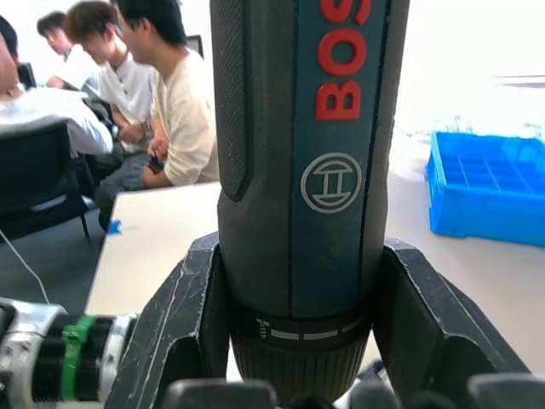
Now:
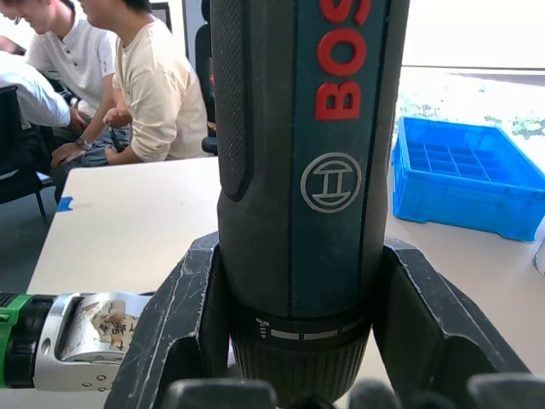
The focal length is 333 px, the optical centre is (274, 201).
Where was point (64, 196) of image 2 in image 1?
[113, 219]
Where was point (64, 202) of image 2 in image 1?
[113, 225]
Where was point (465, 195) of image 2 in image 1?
[505, 209]
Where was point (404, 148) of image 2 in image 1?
[438, 163]
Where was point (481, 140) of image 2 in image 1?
[520, 151]
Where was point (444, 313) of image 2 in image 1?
on the gripper
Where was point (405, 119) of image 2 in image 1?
[438, 133]
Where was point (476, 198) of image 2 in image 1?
[518, 212]
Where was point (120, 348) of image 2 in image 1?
hidden
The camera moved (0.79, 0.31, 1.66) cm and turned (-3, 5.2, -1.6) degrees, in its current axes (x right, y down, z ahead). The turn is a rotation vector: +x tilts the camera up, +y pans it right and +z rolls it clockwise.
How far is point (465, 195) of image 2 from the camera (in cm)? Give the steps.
In image 1: (505, 209)
Lens distortion: small
Without the rotation = (505, 209) rotated by (3, -5.2, 1.6) degrees = (463, 197)
Disparity in x = 463 - 465 = -2 px, too small to triangulate
Depth by eye ≈ 43.8 cm
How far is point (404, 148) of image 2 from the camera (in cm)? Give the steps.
In image 1: (438, 163)
Lens distortion: small
Without the rotation = (438, 163) rotated by (3, -5.2, 1.6) degrees = (404, 151)
Disparity in y = 151 - 148 = 3 px, too small to triangulate
Depth by eye ≈ 52.0 cm
